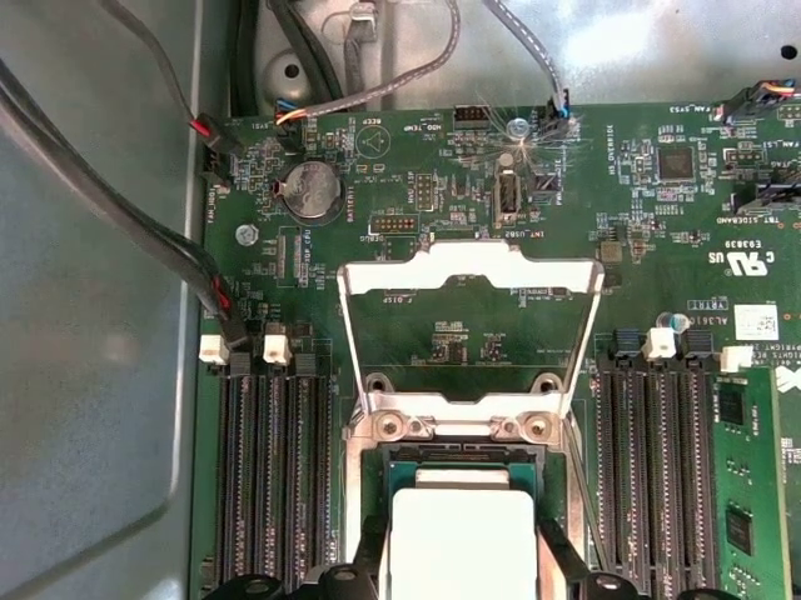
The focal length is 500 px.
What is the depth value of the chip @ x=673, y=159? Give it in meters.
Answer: 0.16 meters
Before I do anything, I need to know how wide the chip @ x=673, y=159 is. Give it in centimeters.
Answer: 1 centimeter
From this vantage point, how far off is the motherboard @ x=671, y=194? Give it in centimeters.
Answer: 16 centimeters
